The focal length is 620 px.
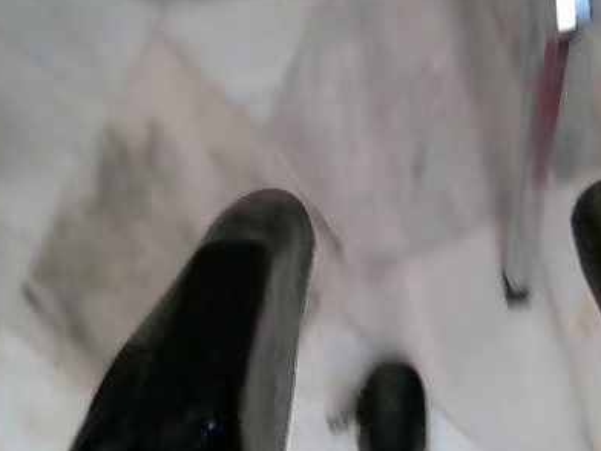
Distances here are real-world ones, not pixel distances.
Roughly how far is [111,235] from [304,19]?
0.33m

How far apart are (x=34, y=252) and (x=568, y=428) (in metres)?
0.62

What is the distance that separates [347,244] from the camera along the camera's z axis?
66.9cm

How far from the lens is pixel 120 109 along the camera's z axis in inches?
29.28

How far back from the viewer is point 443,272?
2.140ft

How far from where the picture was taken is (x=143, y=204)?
0.71 m

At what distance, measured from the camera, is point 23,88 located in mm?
805

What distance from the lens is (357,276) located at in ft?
2.19

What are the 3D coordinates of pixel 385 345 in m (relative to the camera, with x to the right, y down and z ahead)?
(0.091, 0.126, 0.660)

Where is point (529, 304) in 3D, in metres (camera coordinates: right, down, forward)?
(0.240, 0.082, 0.638)

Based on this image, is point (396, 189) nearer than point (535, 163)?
No

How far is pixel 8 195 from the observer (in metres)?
0.77

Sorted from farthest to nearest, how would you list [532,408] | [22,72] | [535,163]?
[22,72] → [532,408] → [535,163]

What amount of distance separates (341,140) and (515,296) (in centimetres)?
24.8

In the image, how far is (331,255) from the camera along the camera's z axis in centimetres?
67.1

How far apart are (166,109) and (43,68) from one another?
0.654ft

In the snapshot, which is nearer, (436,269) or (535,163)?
(535,163)

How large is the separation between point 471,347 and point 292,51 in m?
0.38

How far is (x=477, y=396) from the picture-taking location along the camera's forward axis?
0.64 metres

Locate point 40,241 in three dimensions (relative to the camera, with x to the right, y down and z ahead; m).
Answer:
(-0.298, 0.017, 0.743)

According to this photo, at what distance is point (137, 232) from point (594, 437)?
20.91 inches

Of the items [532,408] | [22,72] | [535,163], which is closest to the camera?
[535,163]

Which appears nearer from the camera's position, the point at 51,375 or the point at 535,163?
the point at 535,163
